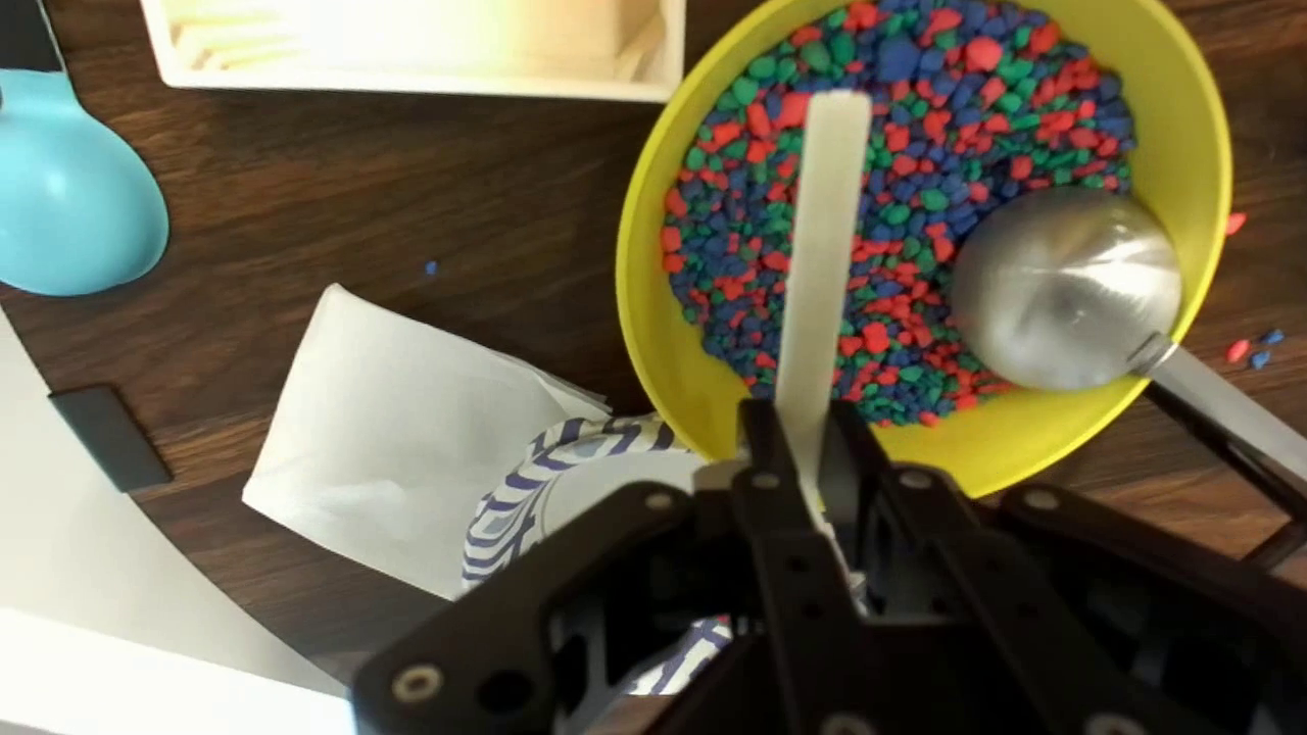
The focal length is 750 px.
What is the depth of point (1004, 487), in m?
0.255
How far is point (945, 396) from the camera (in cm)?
26.9
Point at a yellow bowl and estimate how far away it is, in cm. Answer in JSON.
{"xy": [1021, 447], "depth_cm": 25.7}
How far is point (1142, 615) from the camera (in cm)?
10.5
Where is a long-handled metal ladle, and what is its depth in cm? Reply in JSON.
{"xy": [1066, 287], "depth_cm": 22.2}
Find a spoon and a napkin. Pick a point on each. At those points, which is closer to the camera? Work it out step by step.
Spoon: at (822, 254), depth ≈ 14.4 cm
Napkin: at (408, 440), depth ≈ 30.5 cm
Depths: 14.4 < 30.5
Closer: spoon
